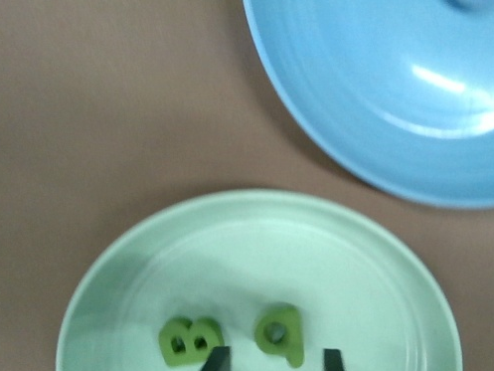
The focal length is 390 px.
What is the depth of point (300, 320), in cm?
19.8
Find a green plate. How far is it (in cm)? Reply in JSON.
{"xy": [221, 256], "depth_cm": 18.8}
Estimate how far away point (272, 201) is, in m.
0.17
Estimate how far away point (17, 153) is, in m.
0.18
